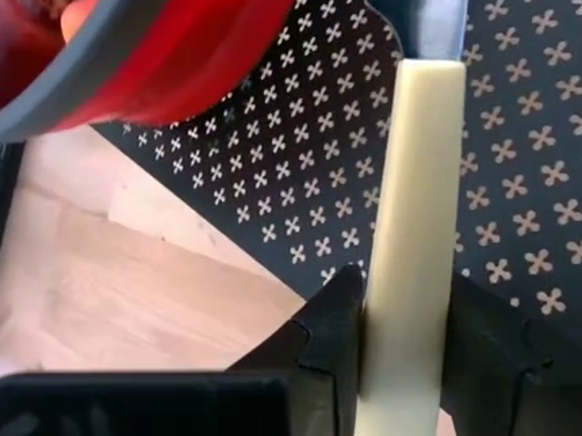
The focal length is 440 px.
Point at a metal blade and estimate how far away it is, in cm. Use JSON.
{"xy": [436, 3], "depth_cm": 10.0}
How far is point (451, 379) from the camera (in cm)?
8.5
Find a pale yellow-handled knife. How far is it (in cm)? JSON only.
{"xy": [414, 191], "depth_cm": 8.7}
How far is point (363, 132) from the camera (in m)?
0.156
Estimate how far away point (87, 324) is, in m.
0.446
